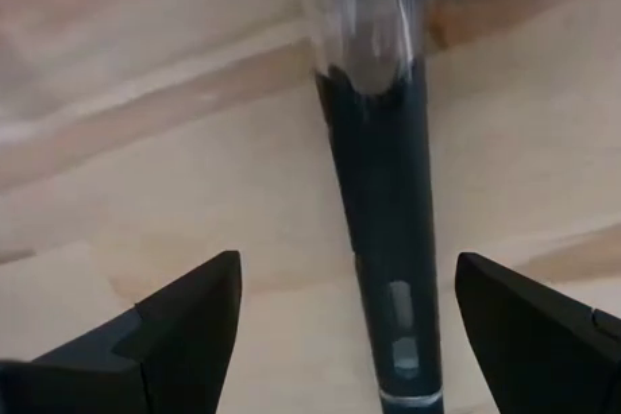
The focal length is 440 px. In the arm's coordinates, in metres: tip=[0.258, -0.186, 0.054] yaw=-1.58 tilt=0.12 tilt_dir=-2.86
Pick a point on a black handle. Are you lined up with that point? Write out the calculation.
Black handle: at (388, 223)
Going straight down, the gripper lands at: (347, 226)
Error right in the picture ≈ 0.011 m
Error up in the picture ≈ 0.003 m
Picture right, in the arm's axes = (cos(yaw), sin(yaw)) = (cos(-1.58), sin(-1.58)) = (-0.009, -1.000)
Picture up, in the arm's axes = (-sin(yaw), cos(yaw)) = (1.000, -0.009)
Move = error right × picture right + error up × picture up = 0.011 × (-0.009, -1.000) + 0.003 × (1.000, -0.009) = (0.003, -0.011) m
New position = tip + move = (0.258, -0.186) + (0.003, -0.011) = (0.261, -0.197) m
Length of the move = √(0.003² + (-0.011)²) = 0.011 m
Lined up (within 0.02 m)? 0.011 < 0.02, so yes
